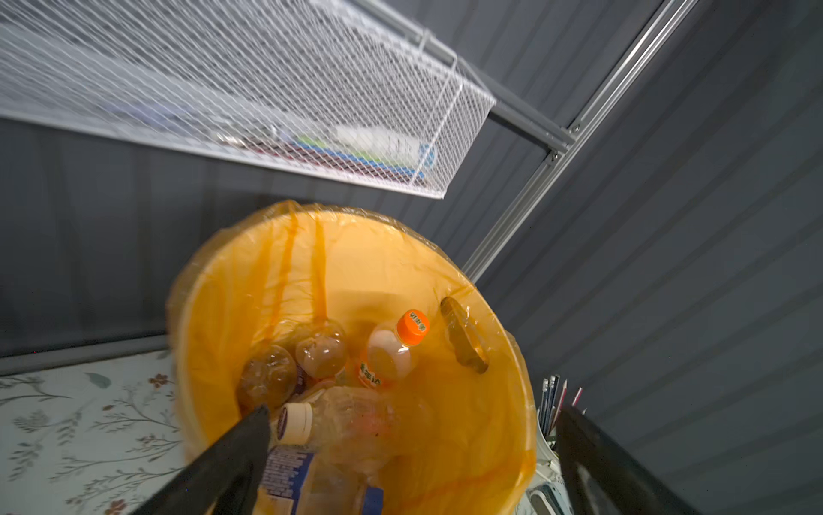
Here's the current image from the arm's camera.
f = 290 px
Straight-line range from the fingertips to the orange-capped bottle at (395, 352): 0.237 meters.
